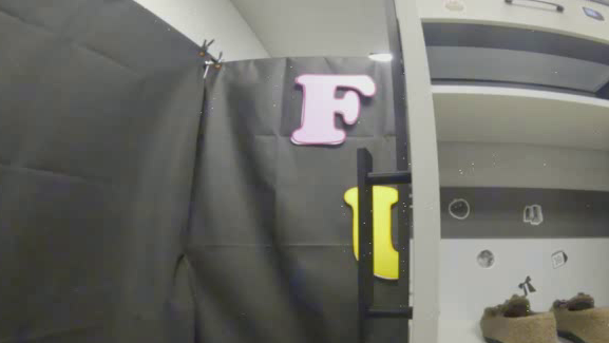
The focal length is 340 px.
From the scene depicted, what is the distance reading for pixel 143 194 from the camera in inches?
35.00

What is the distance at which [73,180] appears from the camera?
0.672 m

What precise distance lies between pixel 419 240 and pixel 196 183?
1.034 meters

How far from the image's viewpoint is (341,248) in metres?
1.007

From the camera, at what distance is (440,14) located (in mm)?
508

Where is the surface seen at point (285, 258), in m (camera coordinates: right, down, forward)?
(-0.062, 0.302, 1.013)

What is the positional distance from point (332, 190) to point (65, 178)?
785mm

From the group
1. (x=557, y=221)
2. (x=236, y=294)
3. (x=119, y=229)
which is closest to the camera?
(x=557, y=221)

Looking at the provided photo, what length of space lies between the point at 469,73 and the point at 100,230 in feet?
3.125

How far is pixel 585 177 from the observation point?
0.581 metres

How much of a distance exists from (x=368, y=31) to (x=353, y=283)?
2.723 meters

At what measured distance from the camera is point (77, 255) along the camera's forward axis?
2.092 feet

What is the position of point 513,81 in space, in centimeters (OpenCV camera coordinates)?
(46.3, -26.8, 65.4)

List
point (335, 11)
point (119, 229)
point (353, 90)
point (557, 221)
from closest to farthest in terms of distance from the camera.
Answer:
point (557, 221) < point (119, 229) < point (353, 90) < point (335, 11)

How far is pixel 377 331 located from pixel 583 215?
0.704 meters

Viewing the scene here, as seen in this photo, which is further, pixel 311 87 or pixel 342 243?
pixel 311 87

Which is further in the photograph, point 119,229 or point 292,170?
point 292,170

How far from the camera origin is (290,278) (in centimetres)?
98.8

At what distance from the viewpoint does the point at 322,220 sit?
3.441ft

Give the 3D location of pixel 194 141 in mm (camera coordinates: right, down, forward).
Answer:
(-387, -133, 1159)

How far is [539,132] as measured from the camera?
1.877 feet

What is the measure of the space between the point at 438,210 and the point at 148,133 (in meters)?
0.965

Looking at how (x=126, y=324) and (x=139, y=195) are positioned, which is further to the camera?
(x=139, y=195)
